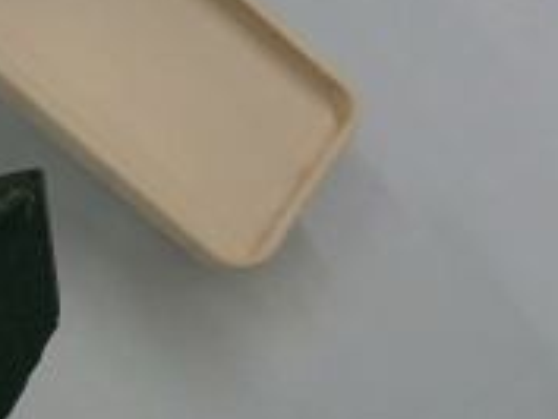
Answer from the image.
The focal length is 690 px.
<question>Guess how far the point at (x=225, y=253) is from the lens. Report lengths in cm. Number only.</question>
<answer>20.4</answer>
<question>Estimate depth: the point at (x=250, y=322). Report lengths in cm. Number only.</question>
<answer>23.9</answer>
<question>For this image, determine the depth of the point at (x=509, y=411). Report lengths in cm. Number only.</question>
<answer>25.6</answer>
<question>depth of the point at (x=316, y=215)
Report lengths in cm. Number only.</question>
<answer>27.1</answer>
<question>Depth ordering question: the point at (x=36, y=114) in front of the point at (x=288, y=74) relative to the camera? (Y/N)</question>
<answer>Y</answer>
<question>How far off is the point at (x=357, y=414) from whoever took this picture? Report lengths in cm. Number only.</question>
<answer>23.5</answer>
<question>Give an estimate of the distance between the point at (x=288, y=74) and the point at (x=250, y=322). Report lengths in cm. Number only.</question>
<answer>8.7</answer>
